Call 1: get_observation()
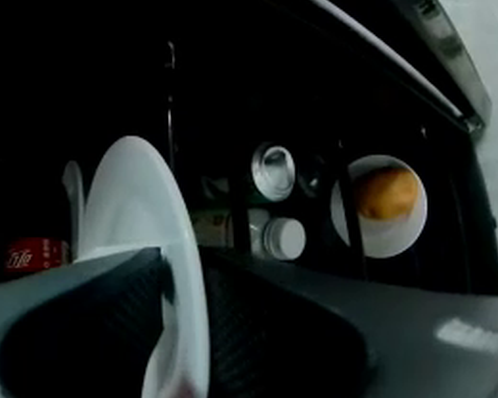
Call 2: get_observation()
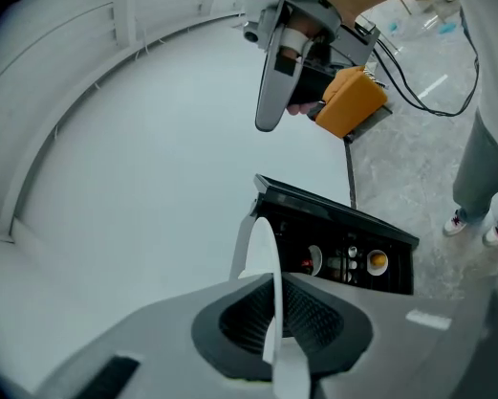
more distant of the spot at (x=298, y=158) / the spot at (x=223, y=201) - the spot at (x=298, y=158)
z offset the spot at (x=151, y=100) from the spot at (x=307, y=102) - 76 centimeters
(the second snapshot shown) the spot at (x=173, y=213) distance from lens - 74 centimeters
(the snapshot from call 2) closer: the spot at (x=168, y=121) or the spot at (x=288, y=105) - the spot at (x=288, y=105)
